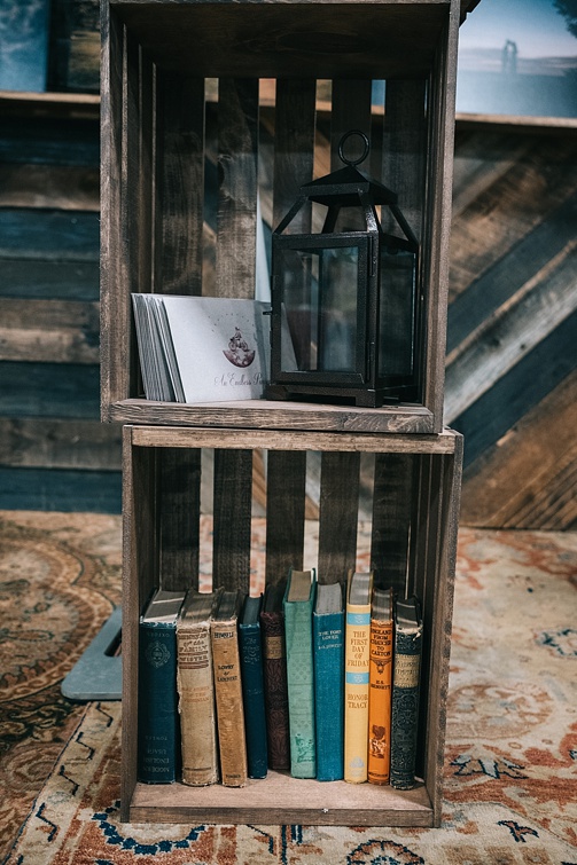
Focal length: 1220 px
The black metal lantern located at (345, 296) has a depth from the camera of 120 centimetres.
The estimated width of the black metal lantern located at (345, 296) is 14 centimetres.
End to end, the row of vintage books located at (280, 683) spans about 28 centimetres.
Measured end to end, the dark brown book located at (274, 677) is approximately 18 centimetres.
